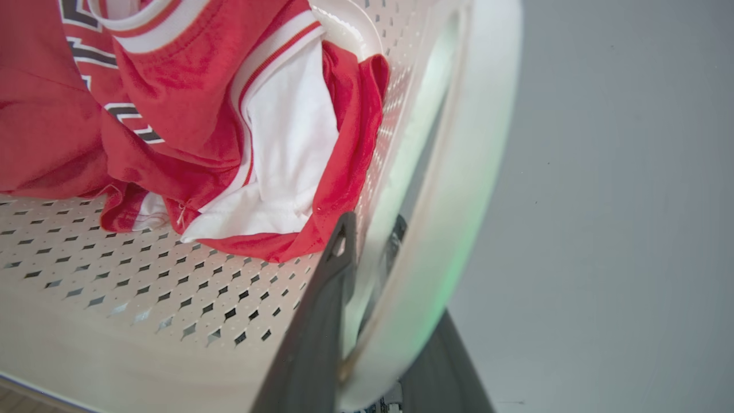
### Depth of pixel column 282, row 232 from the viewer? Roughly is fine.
9 in

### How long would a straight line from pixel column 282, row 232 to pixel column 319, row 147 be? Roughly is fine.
3 in

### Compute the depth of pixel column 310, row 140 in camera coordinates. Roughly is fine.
8 in

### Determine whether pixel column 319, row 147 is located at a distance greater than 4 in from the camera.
yes

